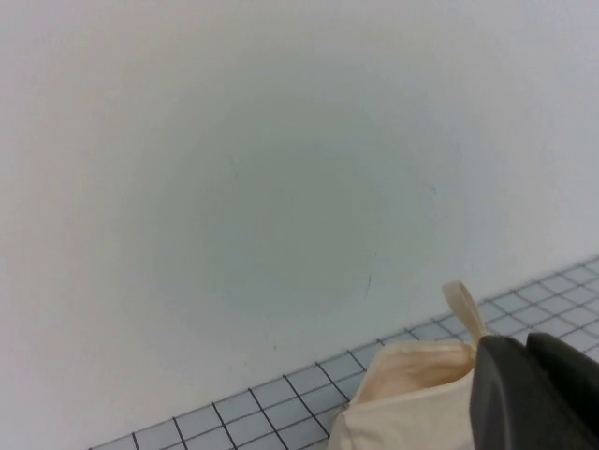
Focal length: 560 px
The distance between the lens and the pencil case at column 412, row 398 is 52 centimetres.
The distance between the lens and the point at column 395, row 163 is 71 centimetres.
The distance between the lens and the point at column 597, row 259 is 95 centimetres.
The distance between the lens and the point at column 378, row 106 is 67 centimetres.
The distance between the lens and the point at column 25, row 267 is 55 centimetres.
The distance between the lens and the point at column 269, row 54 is 59 centimetres.
